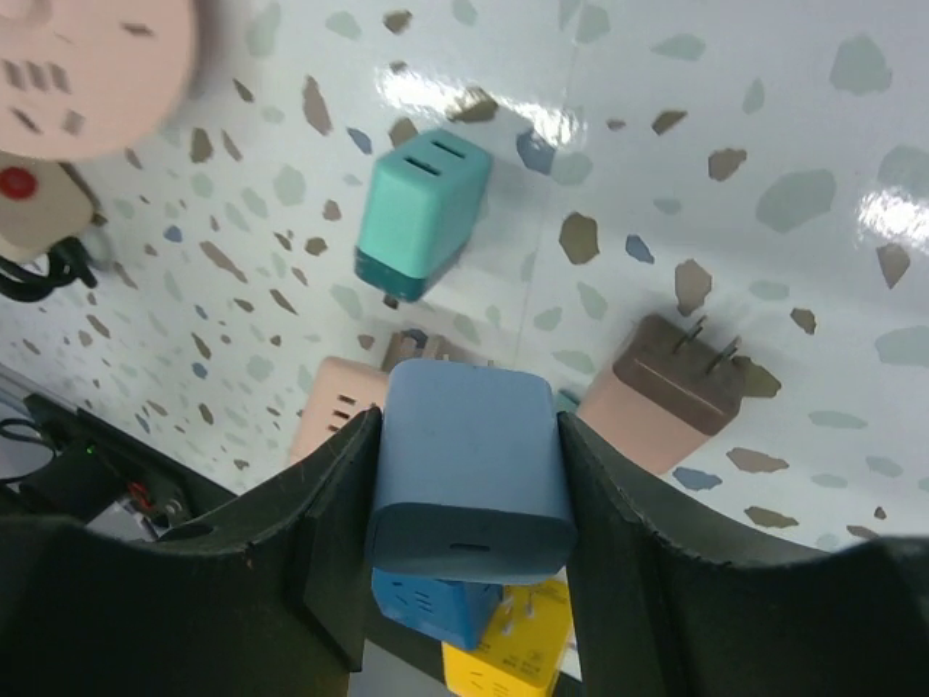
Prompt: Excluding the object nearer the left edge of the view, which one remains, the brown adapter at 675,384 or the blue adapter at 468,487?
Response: the brown adapter

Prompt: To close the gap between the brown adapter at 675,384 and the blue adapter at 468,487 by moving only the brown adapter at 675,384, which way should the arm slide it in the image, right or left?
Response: left

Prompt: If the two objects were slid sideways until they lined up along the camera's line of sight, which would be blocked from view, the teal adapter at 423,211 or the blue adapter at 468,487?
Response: the teal adapter

